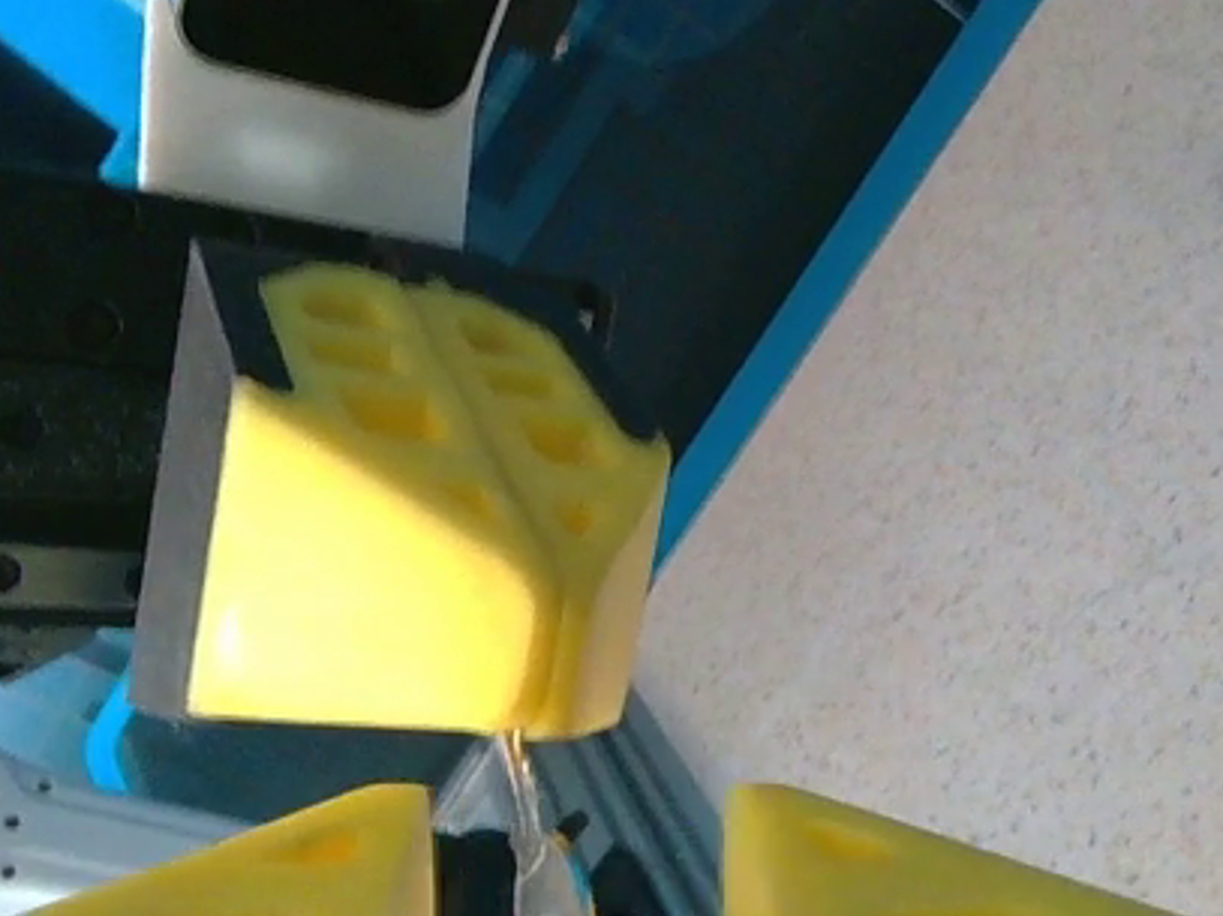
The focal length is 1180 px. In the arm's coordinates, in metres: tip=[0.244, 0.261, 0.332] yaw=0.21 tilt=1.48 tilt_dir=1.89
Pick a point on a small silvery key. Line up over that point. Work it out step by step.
Small silvery key: pixel (554, 887)
Where the gripper would land: below the image
Error right in the image ≈ -0.298 m
Error up in the image ≈ 0.238 m
Image right, in the arm's axes = (cos(yaw), sin(yaw)) = (cos(0.21), sin(0.21)) = (0.978, 0.208)
Image up, in the arm's axes = (-sin(yaw), cos(yaw)) = (-0.208, 0.978)
Move = error right · image right + error up · image up = -0.298 · (0.978, 0.208) + 0.238 · (-0.208, 0.978) = (-0.341, 0.171) m
Target = tip + move = (0.244, 0.261) + (-0.341, 0.171) = (-0.097, 0.432) m
Distance to move = √((-0.341)² + 0.171²) = 0.381 m
Lined up before moving (within 0.02 m)? 0.381 ≥ 0.02, so no
